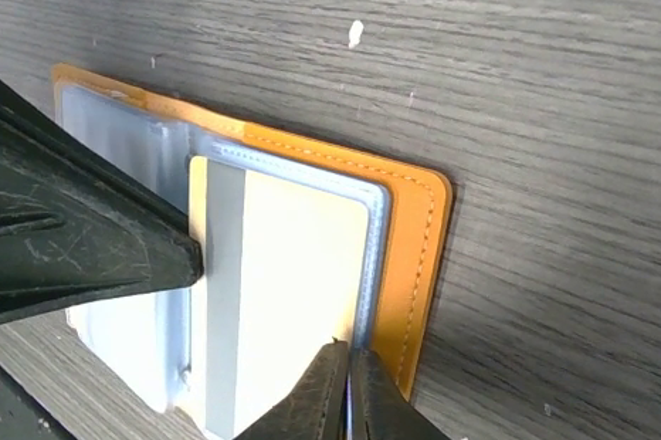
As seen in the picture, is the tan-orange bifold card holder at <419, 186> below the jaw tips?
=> no
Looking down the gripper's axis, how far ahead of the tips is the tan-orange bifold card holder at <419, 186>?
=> approx. 1.9 cm
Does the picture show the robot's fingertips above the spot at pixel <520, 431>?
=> yes
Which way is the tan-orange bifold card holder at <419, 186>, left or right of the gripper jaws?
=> right
